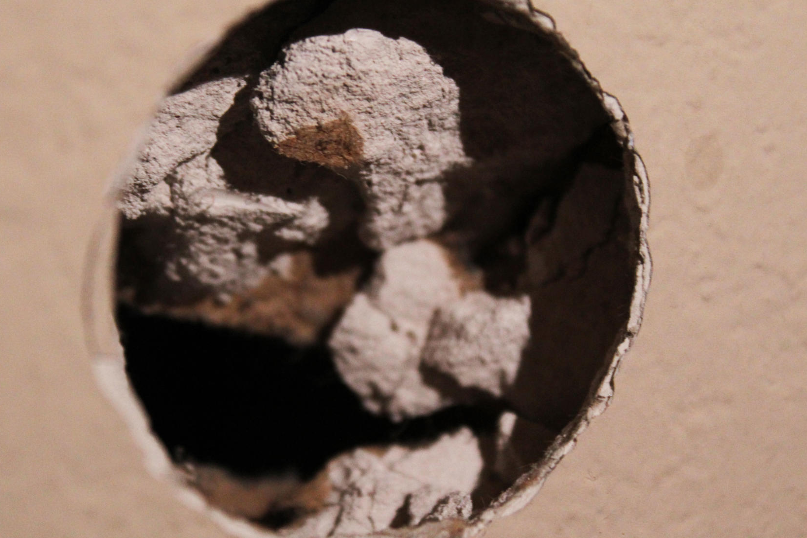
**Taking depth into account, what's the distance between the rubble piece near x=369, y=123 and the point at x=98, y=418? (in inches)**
around 1.9 inches

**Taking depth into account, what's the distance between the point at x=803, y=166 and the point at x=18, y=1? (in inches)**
around 3.2 inches

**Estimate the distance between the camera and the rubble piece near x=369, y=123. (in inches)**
around 4.1 inches

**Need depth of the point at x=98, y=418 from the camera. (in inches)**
around 3.0 inches

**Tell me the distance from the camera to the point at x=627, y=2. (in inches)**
around 3.4 inches

